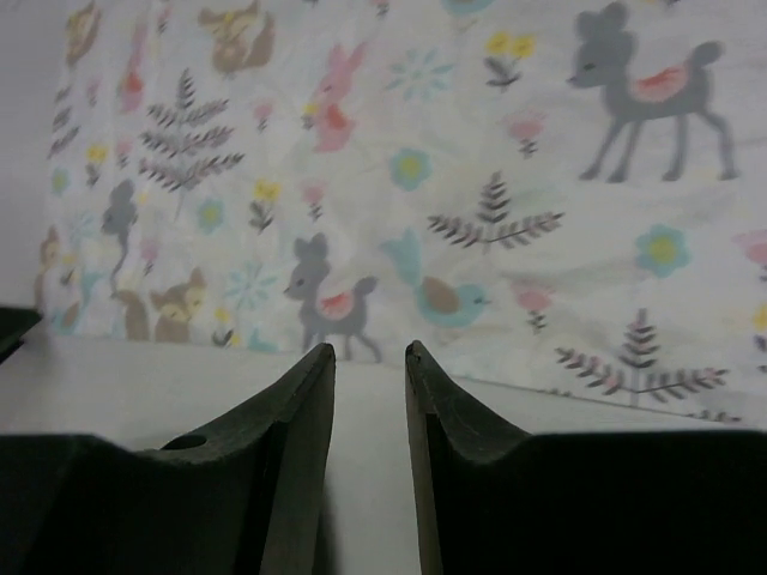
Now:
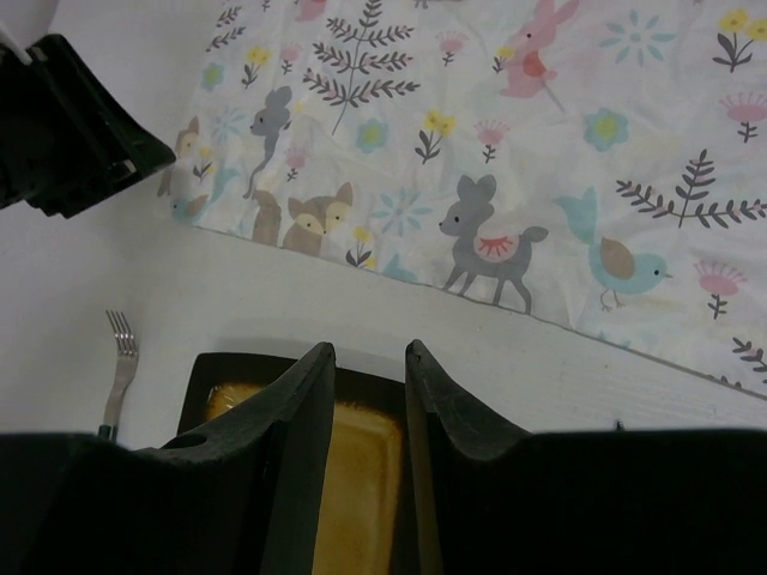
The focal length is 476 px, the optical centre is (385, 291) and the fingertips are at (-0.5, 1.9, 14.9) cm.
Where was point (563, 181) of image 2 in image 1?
[382, 227]
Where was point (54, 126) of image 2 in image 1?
out of view
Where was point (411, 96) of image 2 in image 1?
[237, 169]
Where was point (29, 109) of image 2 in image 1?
out of view
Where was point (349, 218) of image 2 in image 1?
[206, 301]
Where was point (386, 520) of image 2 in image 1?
out of view
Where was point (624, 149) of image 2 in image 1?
[430, 184]
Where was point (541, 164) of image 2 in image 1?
[361, 214]
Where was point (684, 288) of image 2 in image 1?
[505, 310]
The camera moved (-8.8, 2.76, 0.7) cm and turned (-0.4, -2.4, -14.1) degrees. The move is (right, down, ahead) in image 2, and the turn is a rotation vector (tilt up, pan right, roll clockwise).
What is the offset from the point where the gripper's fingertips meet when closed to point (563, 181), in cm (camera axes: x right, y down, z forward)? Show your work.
In image 1: (382, 227)
Lens distortion: small
With the camera's turn undone = (382, 227) rotated by (0.4, 2.4, 14.1) degrees = (418, 227)
Disparity in x = 418 - 563 = -145 px
Pixels from centre = 418 - 385 = 33 px
Depth = (focal length * move right - pixels from centre * move ahead) / disparity = (476 * (-8.8) - 33 * 0.7) / (-145) = (-4188.8 - 23.1) / (-145) = -4211.9 / (-145) = 29.0 cm
Right of the camera = (x - centre x) * depth / focal length = (563 - 385) * 29.0 / 476 = 10.8 cm
Down from the camera = (y - centre y) * depth / focal length = (181 - 291) * 29.0 / 476 = -6.7 cm
Offset = (right, down, depth) - fingertips = (10.8, -6.7, 29.0) - (-0.5, 1.9, 14.9) = (11.3, -8.6, 14.1) cm
Between the fingers? no
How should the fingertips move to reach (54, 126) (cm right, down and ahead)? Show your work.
In image 1: out of view, so can't triangulate
Estimated depth: about 27.8 cm
Right of the camera: about -19.7 cm
Down from the camera: about -9.8 cm
Offset = (right, down, depth) - fingertips = (-19.7, -9.8, 27.8) - (-0.5, 1.9, 14.9) = (-19.2, -11.7, 12.9) cm
Between the fingers? no
